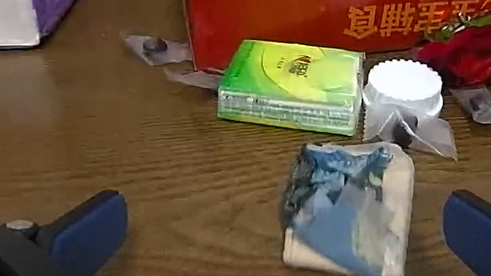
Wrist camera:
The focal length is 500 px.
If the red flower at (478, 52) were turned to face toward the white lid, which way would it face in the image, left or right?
left

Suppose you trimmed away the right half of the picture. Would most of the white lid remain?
no

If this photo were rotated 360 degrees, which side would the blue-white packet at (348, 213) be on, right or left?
right

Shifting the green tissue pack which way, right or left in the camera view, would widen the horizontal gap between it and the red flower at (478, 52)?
left

